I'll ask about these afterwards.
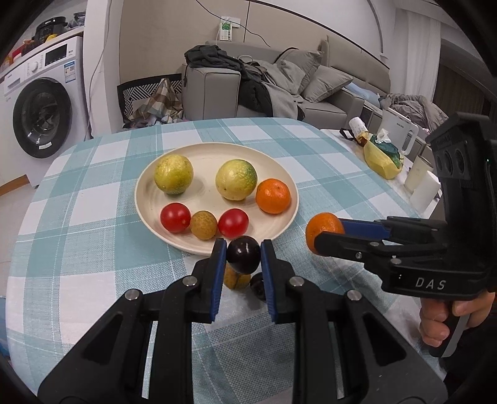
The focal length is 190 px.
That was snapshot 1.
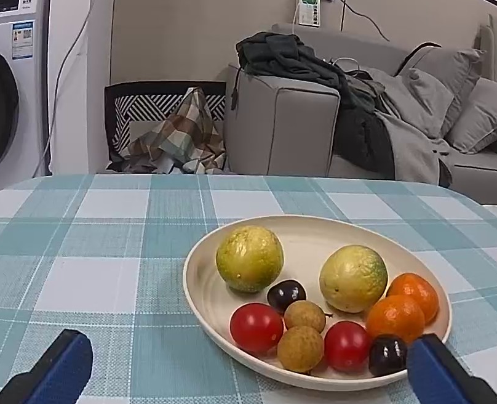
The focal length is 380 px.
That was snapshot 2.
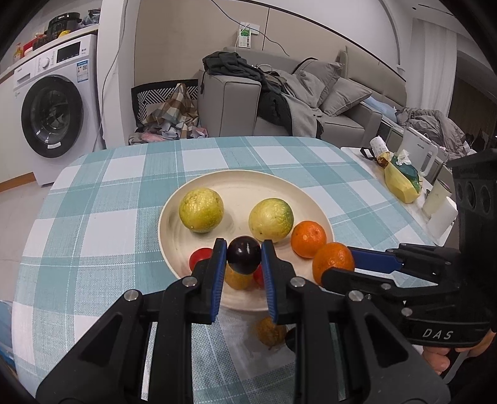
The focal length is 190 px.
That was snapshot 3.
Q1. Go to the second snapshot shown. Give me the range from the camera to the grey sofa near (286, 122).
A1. 964 millimeters

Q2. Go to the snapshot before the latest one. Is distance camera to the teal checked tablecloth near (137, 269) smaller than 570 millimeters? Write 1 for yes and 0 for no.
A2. 1

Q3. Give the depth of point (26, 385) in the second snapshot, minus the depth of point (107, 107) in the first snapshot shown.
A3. -725 millimeters

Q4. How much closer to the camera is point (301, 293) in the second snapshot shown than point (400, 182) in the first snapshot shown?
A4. 278 millimeters

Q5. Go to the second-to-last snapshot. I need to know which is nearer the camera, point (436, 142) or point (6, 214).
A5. point (6, 214)

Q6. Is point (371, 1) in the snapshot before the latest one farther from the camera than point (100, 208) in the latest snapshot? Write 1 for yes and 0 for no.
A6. 1

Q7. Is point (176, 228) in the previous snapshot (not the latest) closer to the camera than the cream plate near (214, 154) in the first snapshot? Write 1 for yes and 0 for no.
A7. 0

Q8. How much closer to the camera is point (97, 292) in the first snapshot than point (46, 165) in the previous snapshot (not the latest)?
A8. 967 millimeters

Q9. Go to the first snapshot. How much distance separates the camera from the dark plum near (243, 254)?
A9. 118 millimeters

